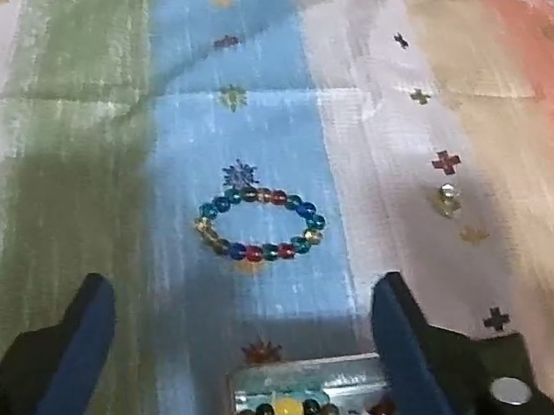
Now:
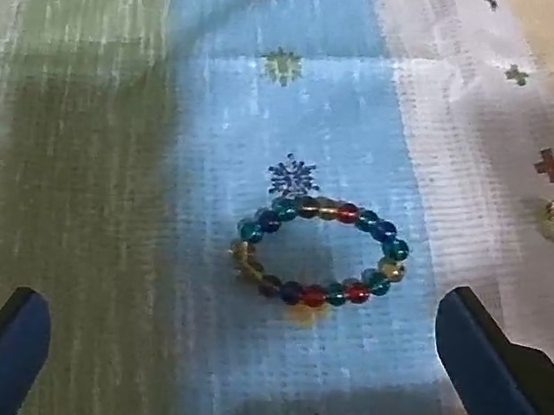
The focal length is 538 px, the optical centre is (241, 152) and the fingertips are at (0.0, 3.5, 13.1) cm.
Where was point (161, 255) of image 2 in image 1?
[145, 226]
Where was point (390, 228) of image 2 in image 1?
[311, 207]
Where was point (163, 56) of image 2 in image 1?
[146, 93]
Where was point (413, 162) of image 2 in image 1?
[330, 162]
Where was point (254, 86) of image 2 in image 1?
[212, 112]
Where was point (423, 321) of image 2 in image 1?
[337, 272]
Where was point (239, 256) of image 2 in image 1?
[200, 227]
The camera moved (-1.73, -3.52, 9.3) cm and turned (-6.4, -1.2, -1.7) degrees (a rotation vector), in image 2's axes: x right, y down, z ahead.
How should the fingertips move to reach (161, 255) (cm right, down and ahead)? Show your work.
In image 1: (145, 226)
Lens distortion: small
With the camera's turn undone = (145, 226) rotated by (6.4, 1.2, 1.7) degrees = (156, 163)
Shift in y = 163 - 255 = -92 px
Pixels from centre = 163 - 152 = 11 px
Depth = (focal length * move down - pixels from centre * move ahead) / shift = (538 * (-3.52) - 11 * 9.3) / (-92) = (-1893.76 - 102.3) / (-92) = -1996.06 / (-92) = 21.7 cm
Right of the camera = (x - centre x) * depth / focal length = (161 - 241) * 21.7 / 538 = -3.2 cm
Down from the camera = (y - centre y) * depth / focal length = (255 - 152) * 21.7 / 538 = 4.2 cm
From the fingertips = (right, down, depth) - fingertips = (-3.2, 4.2, 21.7) - (0.0, 3.5, 13.1) = (-3.2, 0.7, 8.6) cm
Is that point where the fingertips would close? no
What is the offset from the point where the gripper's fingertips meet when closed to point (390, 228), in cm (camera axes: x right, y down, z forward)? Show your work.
In image 1: (311, 207)
Lens distortion: small
With the camera's turn undone = (311, 207) rotated by (6.4, 1.2, 1.7) degrees = (321, 149)
Shift in y = 149 - 228 = -79 px
Pixels from centre = 149 - 152 = -3 px
Depth = (focal length * move down - pixels from centre * move ahead) / shift = (538 * (-3.52) - (-3) * 9.3) / (-79) = (-1893.76 - (-27.9)) / (-79) = -1865.86 / (-79) = 23.6 cm
Right of the camera ~ 6.7 cm
Down from the camera ~ 3.4 cm
From the fingertips = (right, down, depth) - fingertips = (6.7, 3.4, 23.6) - (0.0, 3.5, 13.1) = (6.7, -0.1, 10.5) cm
Is that point where the fingertips would close? no
